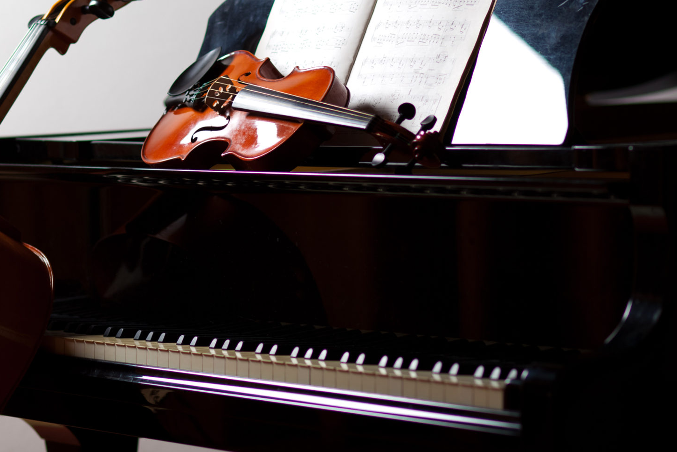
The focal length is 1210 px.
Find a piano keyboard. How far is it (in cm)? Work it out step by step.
Position in the image: (303, 356)
Opposite edges: (46, 337), (573, 351)
Span in the image = sqrt((573 - 46)**2 + (351 - 337)**2) = 527 px
Actual span ~ 72.8 cm
Distance from the camera = focal length * actual span / span in the image = 1210 * 72.8 / 527 = 167.1 cm
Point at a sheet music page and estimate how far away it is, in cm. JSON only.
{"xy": [429, 24], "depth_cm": 185.5}
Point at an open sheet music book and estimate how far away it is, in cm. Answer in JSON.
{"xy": [389, 17], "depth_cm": 191.7}
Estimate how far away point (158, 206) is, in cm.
191.9
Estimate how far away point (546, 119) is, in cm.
192.8
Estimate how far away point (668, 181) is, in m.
1.484
